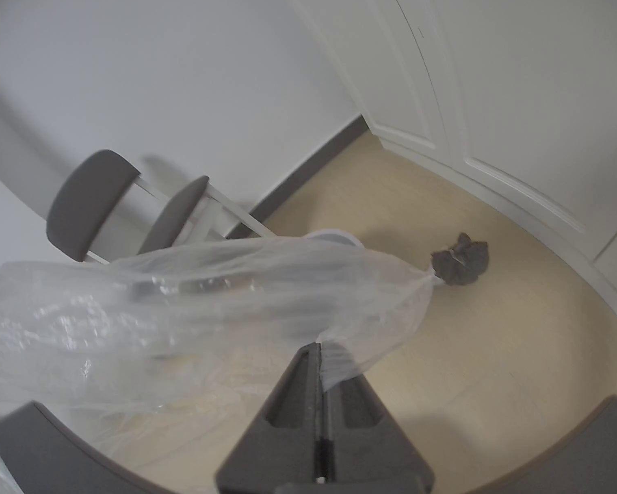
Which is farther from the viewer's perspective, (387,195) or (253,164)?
(253,164)

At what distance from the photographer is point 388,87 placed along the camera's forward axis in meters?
0.426

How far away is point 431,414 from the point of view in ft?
1.048

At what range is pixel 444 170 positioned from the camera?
0.522 metres

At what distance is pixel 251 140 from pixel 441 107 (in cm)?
72.2

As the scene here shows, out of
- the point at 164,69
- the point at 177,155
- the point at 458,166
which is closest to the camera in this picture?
the point at 458,166

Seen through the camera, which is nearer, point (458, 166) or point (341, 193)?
point (458, 166)

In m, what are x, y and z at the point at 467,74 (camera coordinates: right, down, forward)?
(0.253, -0.276, 0.216)

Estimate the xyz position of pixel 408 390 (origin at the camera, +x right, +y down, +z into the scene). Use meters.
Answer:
(0.212, 0.313, 0.374)

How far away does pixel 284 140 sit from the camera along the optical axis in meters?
0.851

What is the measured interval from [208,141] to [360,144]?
2.219 feet

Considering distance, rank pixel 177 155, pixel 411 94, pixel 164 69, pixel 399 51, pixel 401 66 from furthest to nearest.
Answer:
pixel 177 155 > pixel 164 69 > pixel 411 94 > pixel 401 66 > pixel 399 51

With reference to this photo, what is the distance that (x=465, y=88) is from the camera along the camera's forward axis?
244 millimetres

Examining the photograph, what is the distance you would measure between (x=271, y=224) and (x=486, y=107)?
3.027ft

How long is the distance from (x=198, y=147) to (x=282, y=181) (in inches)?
15.85

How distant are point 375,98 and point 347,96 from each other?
14.34 inches

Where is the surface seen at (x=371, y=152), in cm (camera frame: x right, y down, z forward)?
(27.4, -41.1, 83.6)

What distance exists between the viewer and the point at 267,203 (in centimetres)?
101.8

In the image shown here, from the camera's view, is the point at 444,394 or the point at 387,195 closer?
the point at 444,394

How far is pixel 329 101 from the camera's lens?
2.605 feet

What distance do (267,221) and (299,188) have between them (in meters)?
0.236

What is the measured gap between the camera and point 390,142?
704mm

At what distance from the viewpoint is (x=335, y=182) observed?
0.879 metres
